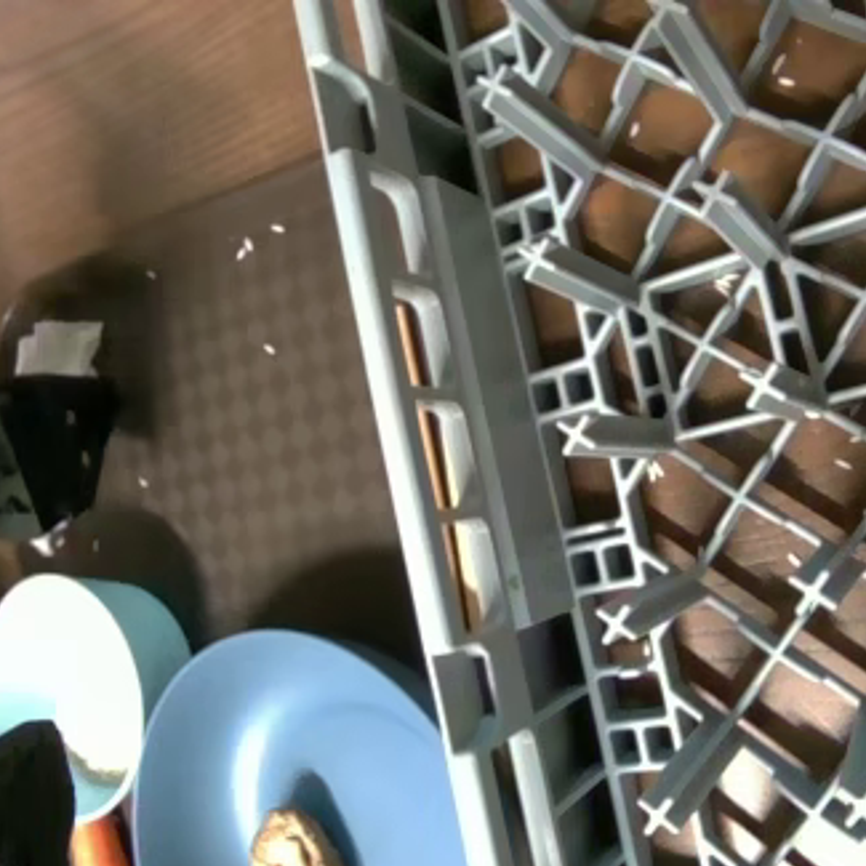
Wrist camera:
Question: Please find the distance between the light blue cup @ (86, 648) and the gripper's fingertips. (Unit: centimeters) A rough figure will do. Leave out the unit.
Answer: 40

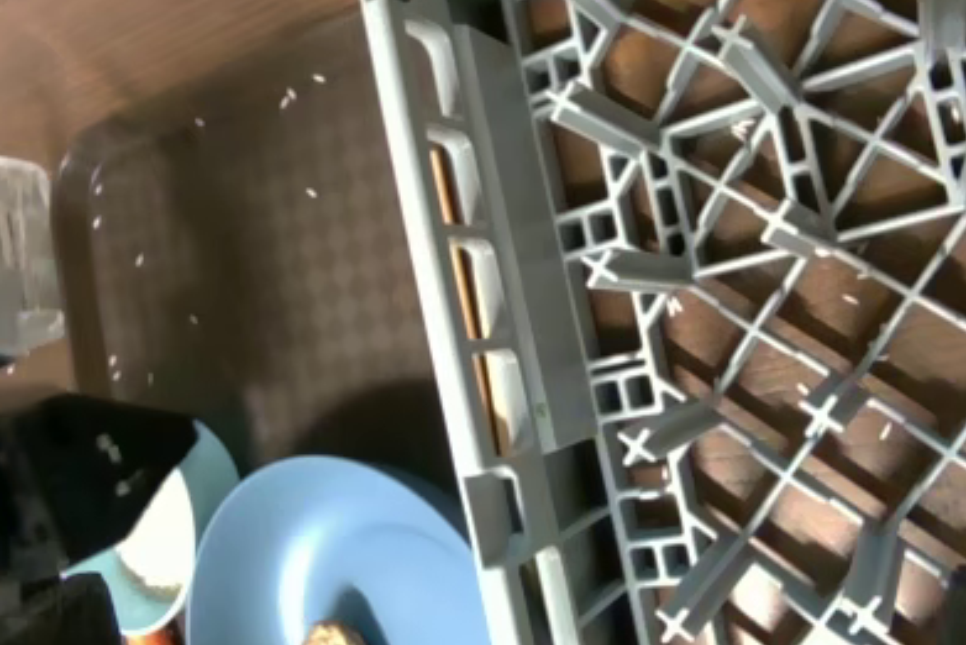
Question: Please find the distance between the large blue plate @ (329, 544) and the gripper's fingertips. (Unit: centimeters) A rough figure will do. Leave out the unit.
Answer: 32

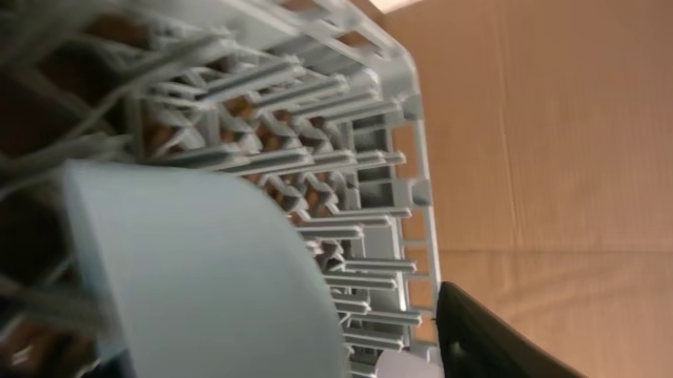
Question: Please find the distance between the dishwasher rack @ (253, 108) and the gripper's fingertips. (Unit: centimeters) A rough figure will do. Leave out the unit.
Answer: 21

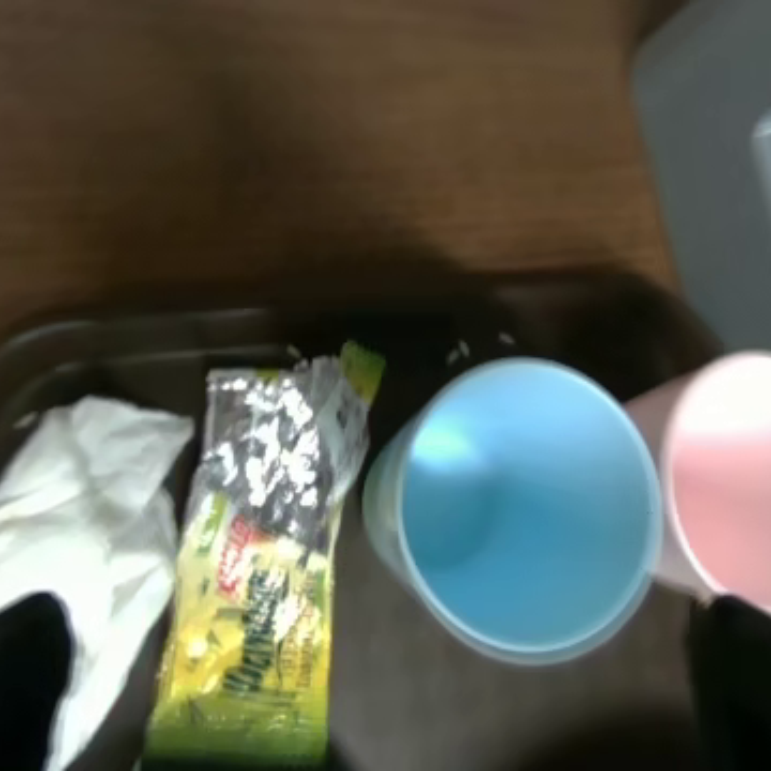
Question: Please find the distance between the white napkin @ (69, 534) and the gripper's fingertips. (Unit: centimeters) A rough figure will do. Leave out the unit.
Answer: 14

